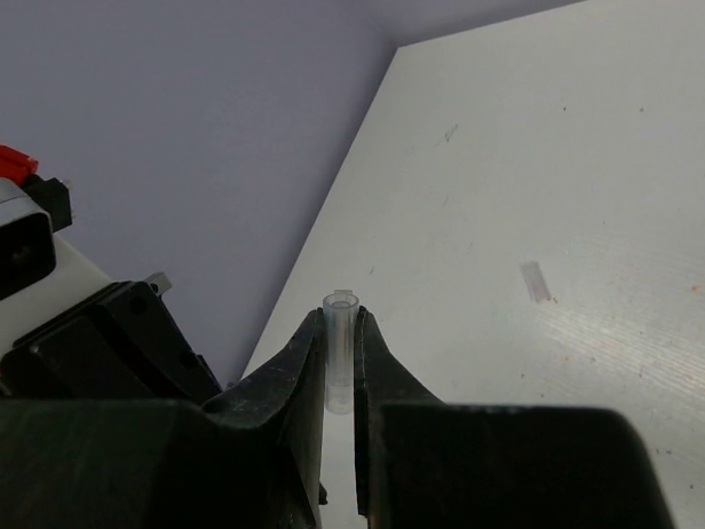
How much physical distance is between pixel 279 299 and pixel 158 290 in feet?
1.984

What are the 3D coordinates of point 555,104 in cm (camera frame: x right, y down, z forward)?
(22.5, -17.6, 49.1)

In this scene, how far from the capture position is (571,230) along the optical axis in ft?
1.385

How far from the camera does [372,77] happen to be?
2.729 ft

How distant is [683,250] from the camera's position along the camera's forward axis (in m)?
0.343

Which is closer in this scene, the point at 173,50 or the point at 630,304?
the point at 630,304

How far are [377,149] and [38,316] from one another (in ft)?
2.046

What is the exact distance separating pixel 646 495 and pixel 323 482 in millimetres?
78

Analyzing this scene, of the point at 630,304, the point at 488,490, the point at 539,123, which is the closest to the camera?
the point at 488,490

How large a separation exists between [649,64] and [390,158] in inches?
14.17

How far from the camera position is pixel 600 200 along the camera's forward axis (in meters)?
0.410

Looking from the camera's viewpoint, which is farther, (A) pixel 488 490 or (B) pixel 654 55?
(B) pixel 654 55

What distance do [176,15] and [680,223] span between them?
687mm

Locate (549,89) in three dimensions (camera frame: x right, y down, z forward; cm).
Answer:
(22.4, -19.8, 50.4)

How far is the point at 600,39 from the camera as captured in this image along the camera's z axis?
47.5 cm

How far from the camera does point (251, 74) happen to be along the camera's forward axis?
72.6 cm

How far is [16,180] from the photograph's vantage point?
0.179 metres

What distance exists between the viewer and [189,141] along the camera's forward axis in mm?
703

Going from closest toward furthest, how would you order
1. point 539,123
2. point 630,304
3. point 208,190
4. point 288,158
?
point 630,304 < point 539,123 < point 208,190 < point 288,158

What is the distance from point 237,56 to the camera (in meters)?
0.710

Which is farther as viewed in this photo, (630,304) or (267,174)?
(267,174)

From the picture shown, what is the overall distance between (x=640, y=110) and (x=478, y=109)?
21.0cm

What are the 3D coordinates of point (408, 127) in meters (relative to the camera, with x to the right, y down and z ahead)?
(0.087, -0.213, 0.698)
